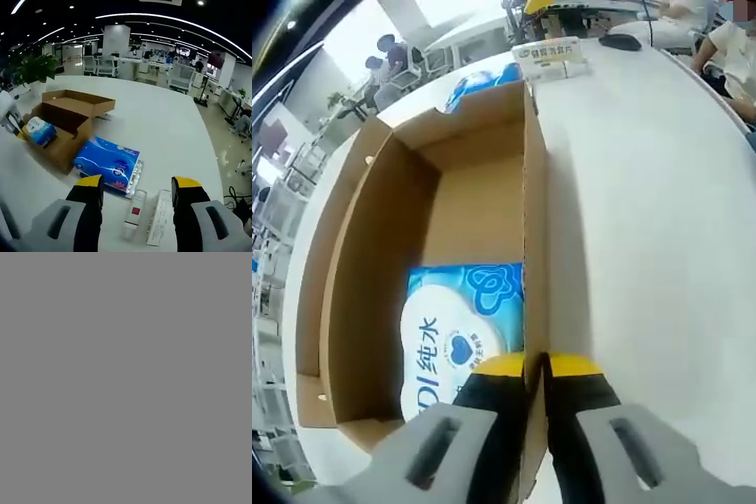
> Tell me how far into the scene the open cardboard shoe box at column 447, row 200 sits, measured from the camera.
24.5 centimeters
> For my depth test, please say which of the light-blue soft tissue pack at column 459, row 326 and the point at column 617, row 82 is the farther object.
the point at column 617, row 82
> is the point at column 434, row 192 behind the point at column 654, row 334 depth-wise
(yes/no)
yes
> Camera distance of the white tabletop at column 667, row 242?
14.5 centimeters
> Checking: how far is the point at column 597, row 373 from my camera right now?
7.4 centimeters
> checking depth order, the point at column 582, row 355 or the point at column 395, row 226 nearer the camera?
the point at column 582, row 355
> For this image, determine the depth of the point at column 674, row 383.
10.5 centimeters
